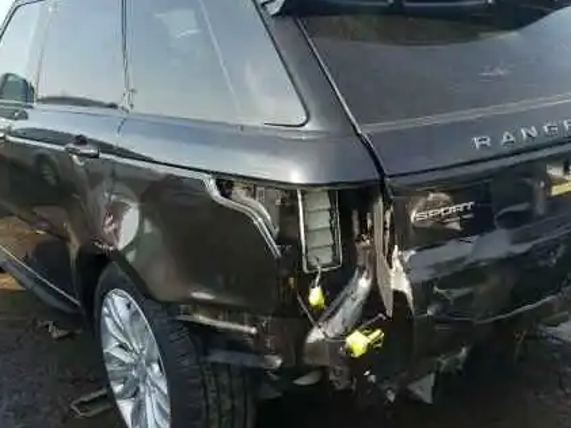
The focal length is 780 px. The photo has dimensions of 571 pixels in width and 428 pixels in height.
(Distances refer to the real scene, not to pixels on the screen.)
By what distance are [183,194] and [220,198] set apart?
180mm

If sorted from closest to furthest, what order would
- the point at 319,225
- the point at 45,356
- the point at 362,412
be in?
the point at 319,225 < the point at 362,412 < the point at 45,356

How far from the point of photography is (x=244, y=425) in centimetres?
274

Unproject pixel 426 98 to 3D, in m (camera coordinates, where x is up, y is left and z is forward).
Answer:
(0.36, -0.43, 2.39)

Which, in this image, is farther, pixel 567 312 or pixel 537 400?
pixel 537 400

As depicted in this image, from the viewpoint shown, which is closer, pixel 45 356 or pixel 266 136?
pixel 266 136

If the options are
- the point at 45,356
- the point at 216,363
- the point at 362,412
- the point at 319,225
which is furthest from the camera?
the point at 45,356

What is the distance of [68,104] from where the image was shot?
11.1 ft

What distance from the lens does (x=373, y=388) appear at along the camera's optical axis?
2.28 meters

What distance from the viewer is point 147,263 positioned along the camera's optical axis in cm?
262

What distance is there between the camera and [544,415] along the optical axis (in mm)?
3214

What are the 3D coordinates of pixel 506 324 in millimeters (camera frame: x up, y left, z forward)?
(-348, -697, 2422)

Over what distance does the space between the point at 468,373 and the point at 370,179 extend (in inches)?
68.7

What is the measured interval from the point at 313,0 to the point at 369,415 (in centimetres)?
175

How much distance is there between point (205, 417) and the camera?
8.73ft

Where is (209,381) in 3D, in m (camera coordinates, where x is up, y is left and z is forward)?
(-0.57, 0.26, 2.65)

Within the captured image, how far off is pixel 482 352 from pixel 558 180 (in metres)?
0.61

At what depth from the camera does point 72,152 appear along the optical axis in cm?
313

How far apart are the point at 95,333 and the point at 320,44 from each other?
5.51 feet

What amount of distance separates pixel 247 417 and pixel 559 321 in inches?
48.4

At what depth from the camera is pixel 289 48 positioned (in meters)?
2.34

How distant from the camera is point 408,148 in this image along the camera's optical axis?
219 cm
